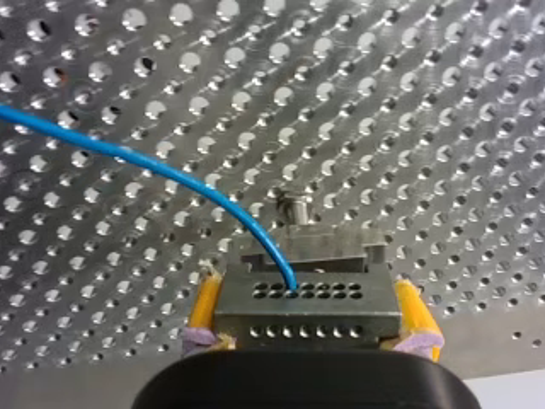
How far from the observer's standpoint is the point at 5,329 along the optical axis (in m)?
0.304

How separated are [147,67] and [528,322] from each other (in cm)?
27.3

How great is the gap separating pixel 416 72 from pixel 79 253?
0.640ft

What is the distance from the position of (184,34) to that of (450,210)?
16.2 cm

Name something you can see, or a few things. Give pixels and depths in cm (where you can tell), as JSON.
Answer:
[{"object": "short stud", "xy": [297, 205], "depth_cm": 26.1}, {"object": "grey metal connector", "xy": [314, 321]}, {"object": "perforated table", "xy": [491, 128], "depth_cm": 25.2}, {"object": "blue cable", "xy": [109, 150]}]

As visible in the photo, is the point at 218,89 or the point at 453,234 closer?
the point at 218,89

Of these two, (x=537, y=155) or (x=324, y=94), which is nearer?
(x=324, y=94)

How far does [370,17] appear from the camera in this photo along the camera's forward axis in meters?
0.224

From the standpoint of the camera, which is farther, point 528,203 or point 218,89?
point 528,203

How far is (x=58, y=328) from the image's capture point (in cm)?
30.5

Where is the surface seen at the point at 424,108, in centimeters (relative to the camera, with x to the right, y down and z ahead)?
(7.4, -4.7, 24.6)

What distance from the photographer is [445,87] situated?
24.1cm

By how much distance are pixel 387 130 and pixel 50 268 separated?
0.632 feet

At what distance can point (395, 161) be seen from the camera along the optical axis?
259 millimetres

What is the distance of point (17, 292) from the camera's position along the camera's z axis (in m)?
0.291

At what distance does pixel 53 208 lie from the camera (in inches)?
10.48

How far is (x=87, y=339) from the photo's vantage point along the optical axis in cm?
31.0

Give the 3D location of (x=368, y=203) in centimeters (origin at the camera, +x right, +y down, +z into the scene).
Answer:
(5.1, 0.0, 27.1)
